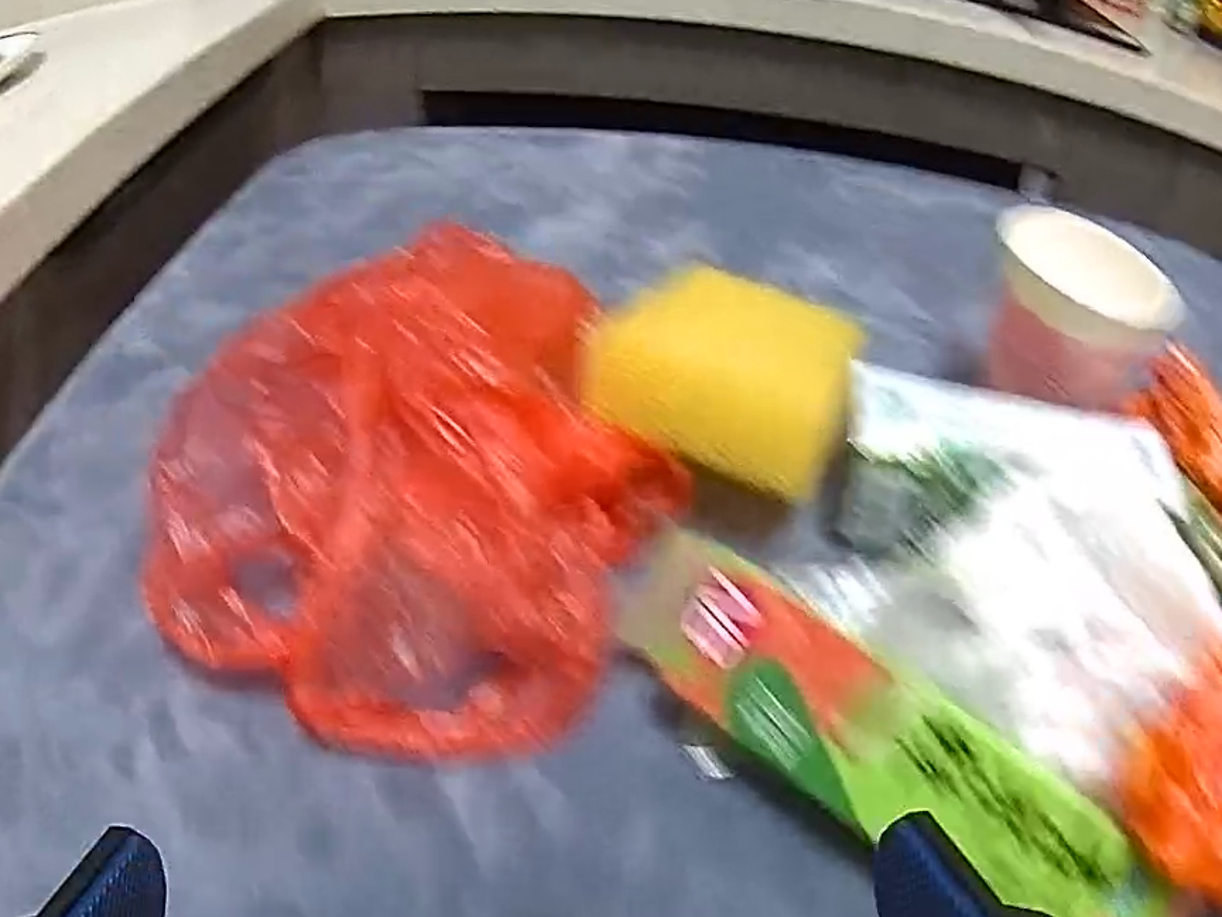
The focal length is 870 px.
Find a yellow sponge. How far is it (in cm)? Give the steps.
Location: (718, 369)
Endpoints: (598, 320), (844, 419)
Size in the image = √((844 − 598)² + (419 − 320)²) = 265 px
Actual size ≈ 8.3 cm
Distance from the camera = focal length × actual size / size in the image = 870 × 8.3 / 265 = 27.2 cm
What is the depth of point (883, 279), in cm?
38.5
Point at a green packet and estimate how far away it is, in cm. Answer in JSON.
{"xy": [866, 739], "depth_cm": 19.5}
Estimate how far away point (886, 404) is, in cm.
25.6
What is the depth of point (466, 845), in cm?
22.4
